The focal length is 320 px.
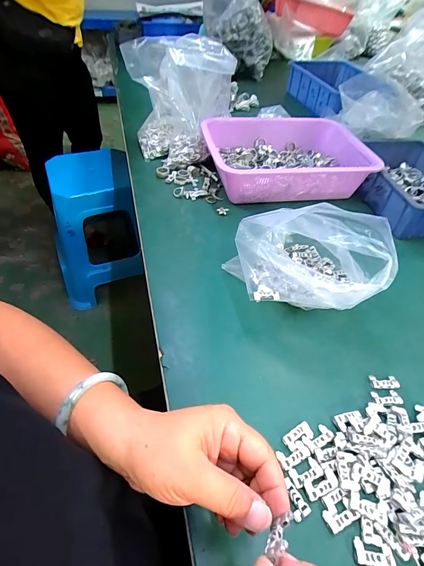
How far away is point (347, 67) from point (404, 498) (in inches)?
47.96

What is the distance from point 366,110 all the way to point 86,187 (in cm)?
79.3

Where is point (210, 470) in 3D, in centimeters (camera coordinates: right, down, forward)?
(-0.1, 11.6, 20.0)

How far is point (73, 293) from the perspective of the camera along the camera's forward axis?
1259 mm

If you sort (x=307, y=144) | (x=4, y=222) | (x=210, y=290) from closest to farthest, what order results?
(x=210, y=290) < (x=307, y=144) < (x=4, y=222)

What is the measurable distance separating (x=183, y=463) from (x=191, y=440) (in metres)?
0.01

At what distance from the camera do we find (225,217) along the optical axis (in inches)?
21.79

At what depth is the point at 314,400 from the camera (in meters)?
0.34

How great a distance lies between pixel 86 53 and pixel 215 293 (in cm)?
242.5

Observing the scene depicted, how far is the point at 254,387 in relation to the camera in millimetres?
352

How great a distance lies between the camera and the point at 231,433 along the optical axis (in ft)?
0.70

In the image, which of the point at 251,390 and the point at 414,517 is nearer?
the point at 414,517

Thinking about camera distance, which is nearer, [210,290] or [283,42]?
[210,290]

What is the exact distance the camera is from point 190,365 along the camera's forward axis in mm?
365

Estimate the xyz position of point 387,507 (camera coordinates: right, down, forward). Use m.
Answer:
(0.151, 0.193, 0.277)

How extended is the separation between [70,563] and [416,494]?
286mm

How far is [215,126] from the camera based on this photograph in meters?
0.64

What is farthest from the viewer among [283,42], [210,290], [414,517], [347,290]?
[283,42]

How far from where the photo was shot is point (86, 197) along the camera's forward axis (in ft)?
3.31

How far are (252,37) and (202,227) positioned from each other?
35.14 inches

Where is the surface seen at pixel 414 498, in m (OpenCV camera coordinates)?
(0.180, 0.190, 0.285)

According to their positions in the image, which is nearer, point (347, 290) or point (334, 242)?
point (347, 290)

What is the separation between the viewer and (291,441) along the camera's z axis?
0.31 m
